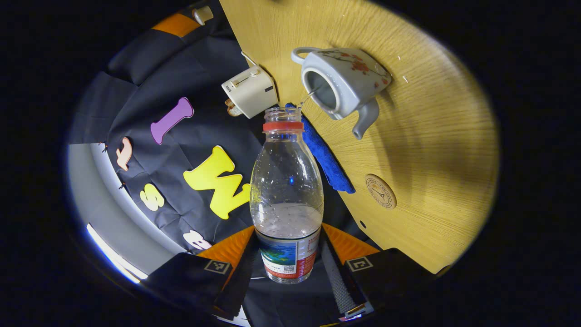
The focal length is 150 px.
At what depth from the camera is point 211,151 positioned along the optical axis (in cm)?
58.7

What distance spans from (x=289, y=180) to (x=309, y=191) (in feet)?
0.053

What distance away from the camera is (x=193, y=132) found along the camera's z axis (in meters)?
0.563

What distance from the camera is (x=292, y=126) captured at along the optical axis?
93mm

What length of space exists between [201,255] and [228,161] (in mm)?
581

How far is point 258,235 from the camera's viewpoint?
3.90 inches

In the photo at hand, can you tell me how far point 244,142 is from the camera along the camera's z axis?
0.589 metres

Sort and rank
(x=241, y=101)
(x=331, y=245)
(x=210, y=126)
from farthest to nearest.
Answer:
1. (x=210, y=126)
2. (x=241, y=101)
3. (x=331, y=245)

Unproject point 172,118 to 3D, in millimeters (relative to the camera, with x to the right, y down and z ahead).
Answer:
(-590, -268, 499)

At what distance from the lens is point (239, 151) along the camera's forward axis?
0.593 metres

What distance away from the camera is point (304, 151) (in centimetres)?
9.9

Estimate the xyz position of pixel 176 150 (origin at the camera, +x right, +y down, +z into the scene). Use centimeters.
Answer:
(-58.8, -8.8, 57.2)

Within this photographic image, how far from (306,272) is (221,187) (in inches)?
24.17

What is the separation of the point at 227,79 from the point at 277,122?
0.701 meters

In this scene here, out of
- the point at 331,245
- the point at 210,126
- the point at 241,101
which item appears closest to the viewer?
the point at 331,245

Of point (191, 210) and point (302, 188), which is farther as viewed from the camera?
point (191, 210)

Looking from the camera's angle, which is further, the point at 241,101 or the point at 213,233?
the point at 213,233

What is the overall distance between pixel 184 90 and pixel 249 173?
61.1 centimetres

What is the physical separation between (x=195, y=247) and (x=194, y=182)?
60.3 centimetres

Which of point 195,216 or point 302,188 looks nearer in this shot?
point 302,188

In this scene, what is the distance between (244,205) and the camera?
641 millimetres

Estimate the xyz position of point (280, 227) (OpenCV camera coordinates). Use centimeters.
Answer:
(-0.6, 4.8, 8.9)

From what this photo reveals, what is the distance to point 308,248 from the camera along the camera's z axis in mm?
95
